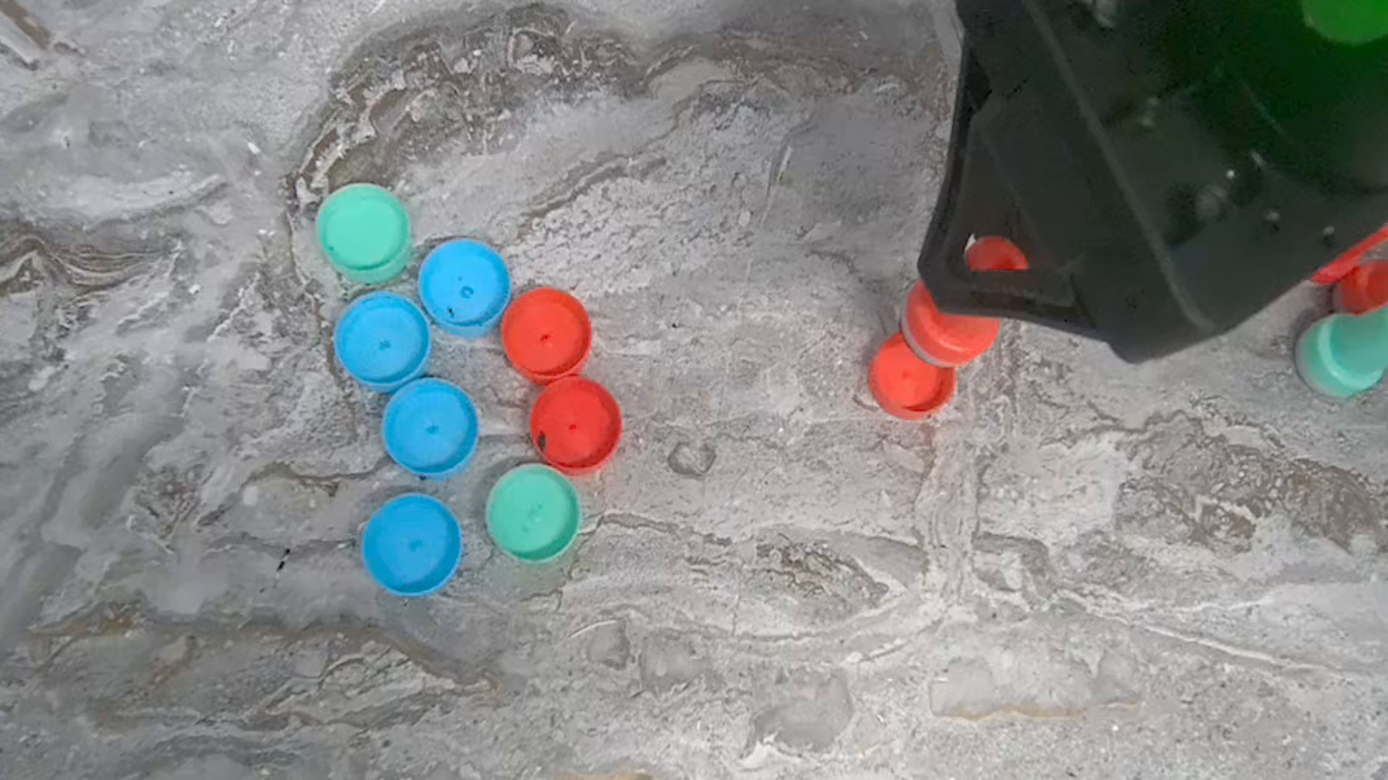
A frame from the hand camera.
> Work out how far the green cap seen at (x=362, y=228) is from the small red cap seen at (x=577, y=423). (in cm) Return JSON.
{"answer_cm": 8.3}
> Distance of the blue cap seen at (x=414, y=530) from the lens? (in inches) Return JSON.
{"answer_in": 9.4}
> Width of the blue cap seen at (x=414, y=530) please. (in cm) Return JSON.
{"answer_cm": 2.7}
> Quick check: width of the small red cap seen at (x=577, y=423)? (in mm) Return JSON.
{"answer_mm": 26}
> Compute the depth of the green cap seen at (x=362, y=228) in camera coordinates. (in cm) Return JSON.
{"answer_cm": 25.6}
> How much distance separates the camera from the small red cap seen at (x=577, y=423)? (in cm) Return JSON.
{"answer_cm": 25.4}
